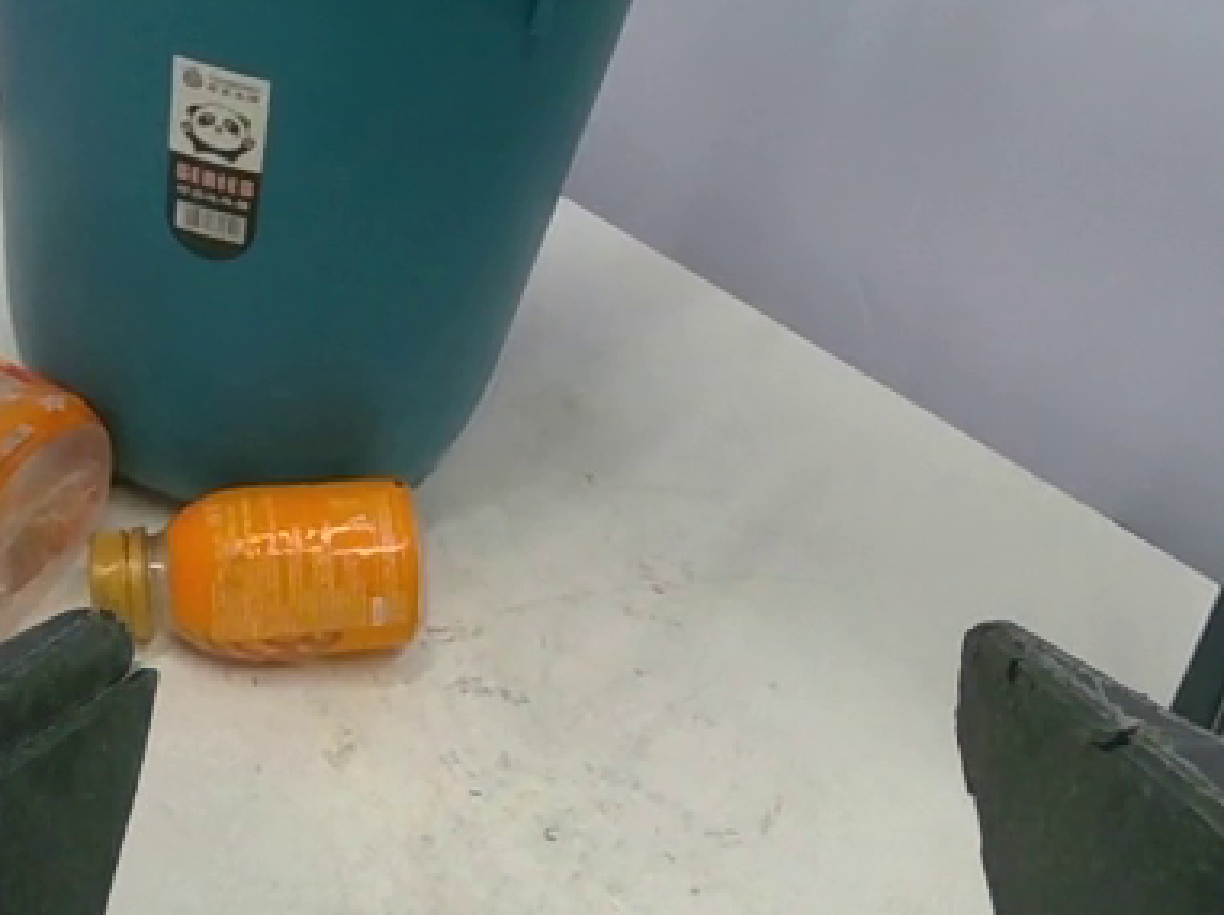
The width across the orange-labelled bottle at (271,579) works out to 61 millimetres.
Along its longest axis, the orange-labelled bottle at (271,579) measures 116 millimetres.
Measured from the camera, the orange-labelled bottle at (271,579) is 494 millimetres away.
